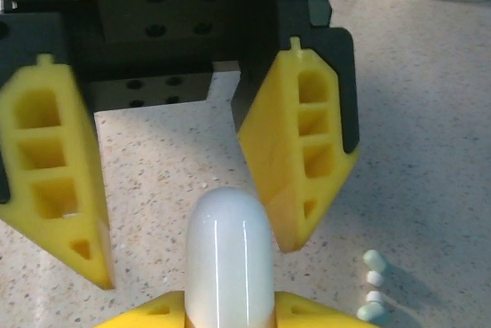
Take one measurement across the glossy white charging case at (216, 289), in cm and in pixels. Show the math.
Real span ≈ 2.0 cm
Edges: (185, 291), (273, 288)
Span in the image = √((273 − 185)² + (291 − 288)²) = 88 px
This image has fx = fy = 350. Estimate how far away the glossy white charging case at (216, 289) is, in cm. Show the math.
Distance = focal length × real span ÷ span in the image = 350 × 2.0 ÷ 88 = 8.0 cm
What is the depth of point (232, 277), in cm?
7.5
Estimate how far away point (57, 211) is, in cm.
9.9
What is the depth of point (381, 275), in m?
0.261
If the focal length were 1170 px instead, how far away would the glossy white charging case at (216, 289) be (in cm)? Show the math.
Distance = focal length × real span ÷ span in the image = 1170 × 2.0 ÷ 88 = 26.6 cm
